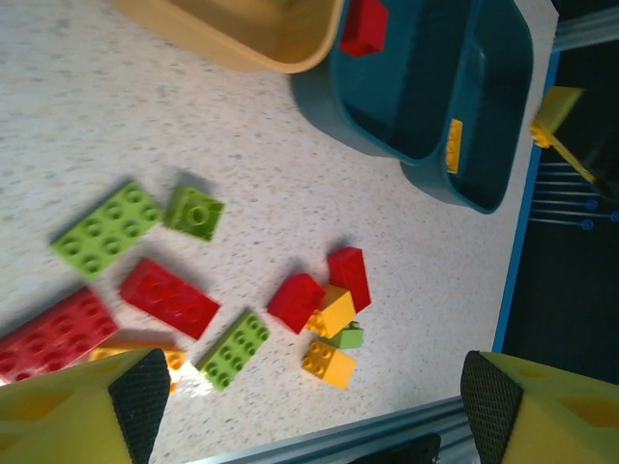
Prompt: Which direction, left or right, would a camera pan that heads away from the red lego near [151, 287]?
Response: right

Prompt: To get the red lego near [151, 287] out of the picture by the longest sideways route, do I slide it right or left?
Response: right

